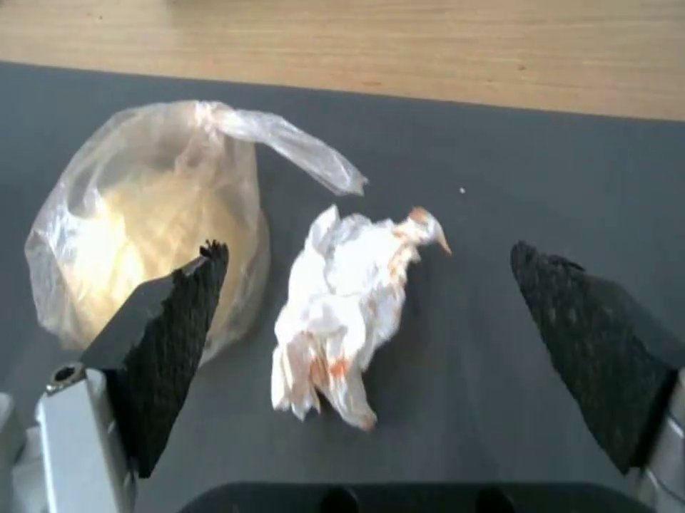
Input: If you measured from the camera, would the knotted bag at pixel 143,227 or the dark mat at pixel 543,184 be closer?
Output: The knotted bag.
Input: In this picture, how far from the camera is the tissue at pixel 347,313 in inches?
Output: 5.0 inches.
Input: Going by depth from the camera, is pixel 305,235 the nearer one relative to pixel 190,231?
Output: Nope.
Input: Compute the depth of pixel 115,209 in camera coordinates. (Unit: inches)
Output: 4.9 inches.
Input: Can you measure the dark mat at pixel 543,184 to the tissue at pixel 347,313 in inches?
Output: 4.8 inches.
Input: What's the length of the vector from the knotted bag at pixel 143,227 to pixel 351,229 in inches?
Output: 3.2 inches.
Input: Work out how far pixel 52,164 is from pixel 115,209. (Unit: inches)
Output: 6.5 inches.
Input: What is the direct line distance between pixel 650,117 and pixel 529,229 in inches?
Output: 4.0 inches.
